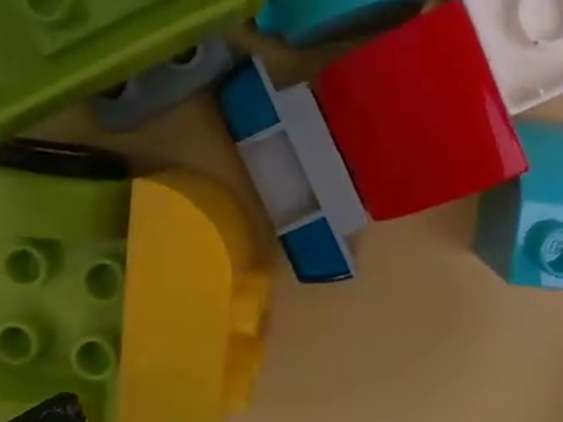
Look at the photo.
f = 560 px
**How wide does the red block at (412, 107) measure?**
~0.032 m

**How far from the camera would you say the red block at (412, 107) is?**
~0.101 m

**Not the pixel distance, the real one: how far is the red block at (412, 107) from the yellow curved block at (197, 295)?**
~0.051 m

